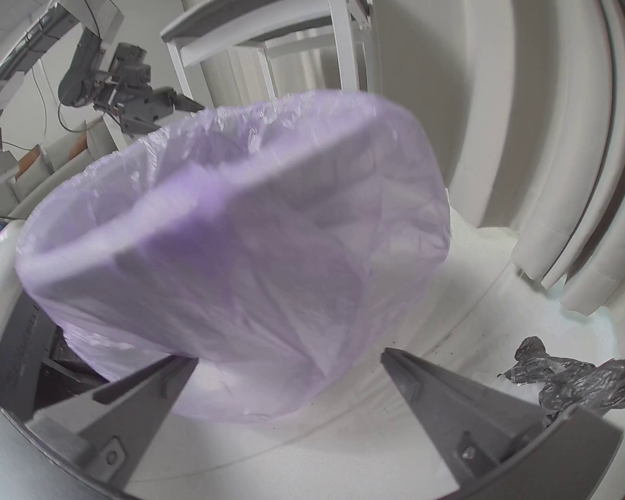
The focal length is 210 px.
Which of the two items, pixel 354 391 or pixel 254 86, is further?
pixel 254 86

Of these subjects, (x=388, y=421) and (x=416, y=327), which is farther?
(x=416, y=327)

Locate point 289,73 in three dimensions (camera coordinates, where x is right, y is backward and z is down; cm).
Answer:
(-6.8, -64.2, -67.7)

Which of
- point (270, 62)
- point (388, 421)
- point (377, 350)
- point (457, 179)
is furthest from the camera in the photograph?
point (270, 62)

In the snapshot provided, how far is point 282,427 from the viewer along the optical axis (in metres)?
0.180

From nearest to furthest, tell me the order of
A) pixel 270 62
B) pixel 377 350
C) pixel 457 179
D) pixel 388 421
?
pixel 388 421
pixel 377 350
pixel 457 179
pixel 270 62

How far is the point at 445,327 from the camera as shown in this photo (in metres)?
0.237

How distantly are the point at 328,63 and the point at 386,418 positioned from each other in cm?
85.1

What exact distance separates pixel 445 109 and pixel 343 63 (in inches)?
8.46

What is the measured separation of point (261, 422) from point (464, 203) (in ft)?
1.479

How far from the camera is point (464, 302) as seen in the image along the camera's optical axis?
0.835ft

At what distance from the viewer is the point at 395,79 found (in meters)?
0.311

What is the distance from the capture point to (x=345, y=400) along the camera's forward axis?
0.196 m

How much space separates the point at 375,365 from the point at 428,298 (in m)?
0.120

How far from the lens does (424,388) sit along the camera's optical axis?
67mm

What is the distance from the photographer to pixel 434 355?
216 millimetres

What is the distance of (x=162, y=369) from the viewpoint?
57 millimetres

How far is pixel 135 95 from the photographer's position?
18.8cm

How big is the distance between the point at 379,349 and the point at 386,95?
1.427 ft

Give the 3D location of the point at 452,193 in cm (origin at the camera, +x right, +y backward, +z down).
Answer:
(27.7, -36.2, -10.8)

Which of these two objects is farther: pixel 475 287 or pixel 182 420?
pixel 475 287

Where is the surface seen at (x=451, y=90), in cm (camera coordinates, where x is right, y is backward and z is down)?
(26.0, -28.1, -28.3)

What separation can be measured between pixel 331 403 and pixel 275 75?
3.076 ft
